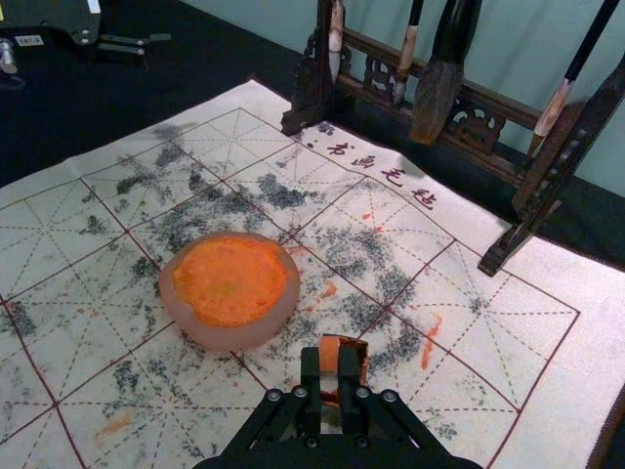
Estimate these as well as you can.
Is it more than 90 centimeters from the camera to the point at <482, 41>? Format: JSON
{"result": false}
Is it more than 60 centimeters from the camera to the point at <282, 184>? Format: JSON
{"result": false}
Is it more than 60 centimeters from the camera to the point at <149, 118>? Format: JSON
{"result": false}
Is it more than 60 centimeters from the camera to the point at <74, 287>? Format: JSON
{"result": false}
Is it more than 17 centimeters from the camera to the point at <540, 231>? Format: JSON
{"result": true}
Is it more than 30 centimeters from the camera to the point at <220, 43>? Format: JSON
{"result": true}
